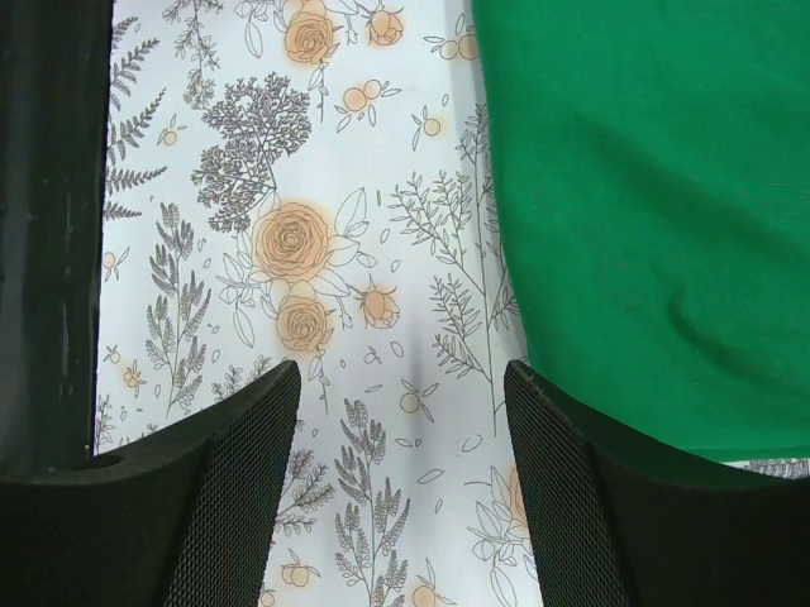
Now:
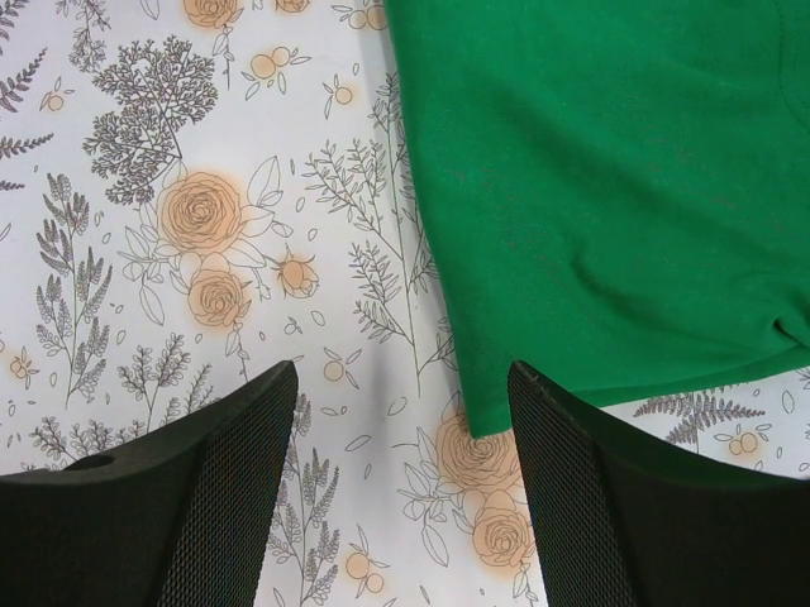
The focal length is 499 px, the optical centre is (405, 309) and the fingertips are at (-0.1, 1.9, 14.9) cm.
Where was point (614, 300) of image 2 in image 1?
[715, 352]
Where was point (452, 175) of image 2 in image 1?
[539, 209]
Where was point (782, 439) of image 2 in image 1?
out of view
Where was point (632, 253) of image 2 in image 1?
[739, 301]
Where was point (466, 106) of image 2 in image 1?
[556, 141]
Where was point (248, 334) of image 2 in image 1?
[330, 361]
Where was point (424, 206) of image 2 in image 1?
[508, 240]
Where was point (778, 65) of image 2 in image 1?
out of view
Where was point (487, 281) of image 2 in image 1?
[571, 322]
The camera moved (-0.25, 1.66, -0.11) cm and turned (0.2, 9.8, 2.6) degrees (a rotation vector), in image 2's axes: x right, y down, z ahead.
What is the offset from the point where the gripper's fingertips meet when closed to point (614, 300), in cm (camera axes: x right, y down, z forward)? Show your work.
Match in image 1: (715, 352)
Lens distortion: small
Corrected for the turn = (715, 352) rotated by (-0.2, -9.8, -2.6) degrees = (609, 339)
Disparity in y = 339 - 300 = 39 px
Pixels from centre = 339 - 309 = 30 px
Depth = (focal length * move down - pixels from centre * move ahead) / disparity = (499 * 1.66 - 30 * (-0.11)) / 39 = (828.34 - (-3.3)) / 39 = 831.64 / 39 = 21.3 cm
Right of the camera = (x - centre x) * depth / focal length = (614 - 405) * 21.3 / 499 = 8.9 cm
Down from the camera = (y - centre y) * depth / focal length = (300 - 309) * 21.3 / 499 = -0.4 cm
From the fingertips = (right, down, depth) - fingertips = (8.9, -0.4, 21.3) - (-0.1, 1.9, 14.9) = (9.0, -2.3, 6.4) cm
Between the fingers? no
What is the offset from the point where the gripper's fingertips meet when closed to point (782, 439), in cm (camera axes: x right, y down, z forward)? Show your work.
Match in image 1: out of view, so can't triangulate
Estimated depth ~ 22.8 cm
Right of the camera ~ 17.5 cm
Down from the camera ~ 6.1 cm
From the fingertips = (right, down, depth) - fingertips = (17.5, 6.1, 22.8) - (-0.1, 1.9, 14.9) = (17.6, 4.2, 7.9) cm
Between the fingers? no
